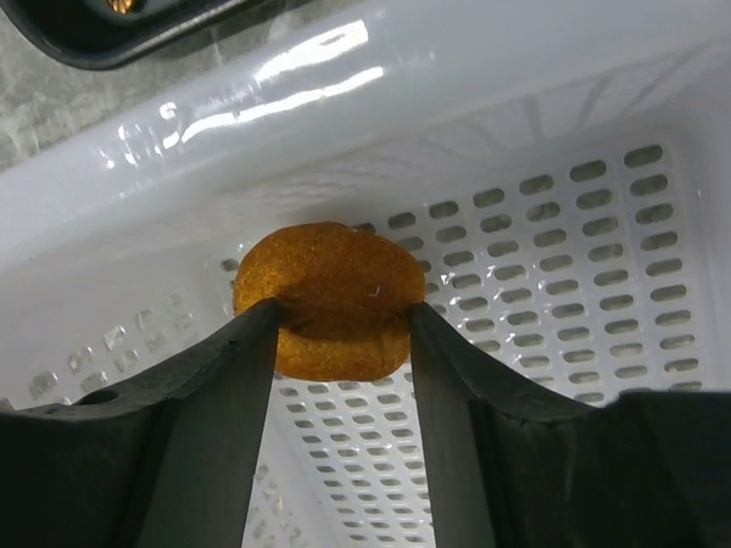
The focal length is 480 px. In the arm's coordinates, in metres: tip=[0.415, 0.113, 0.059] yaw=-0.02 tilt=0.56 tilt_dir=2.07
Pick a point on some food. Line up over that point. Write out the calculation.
Food: at (345, 285)
Going straight down, the gripper lands at: (342, 312)
Gap right in the picture ≈ 0.002 m
Gap up in the picture ≈ 0.010 m
Picture right, in the arm's axes = (cos(yaw), sin(yaw)) = (cos(-0.02), sin(-0.02)) = (1.000, -0.020)
Picture up, in the arm's axes = (-sin(yaw), cos(yaw)) = (0.020, 1.000)
Move = gap right · picture right + gap up · picture up = 0.002 · (1.000, -0.020) + 0.010 · (0.020, 1.000) = (0.002, 0.010) m
Goal = tip + move = (0.415, 0.113) + (0.002, 0.010) = (0.417, 0.123) m
Distance to move = √(0.002² + 0.010²) = 0.010 m
Lined up before moving (within 0.02 m)? 0.010 < 0.02, so yes
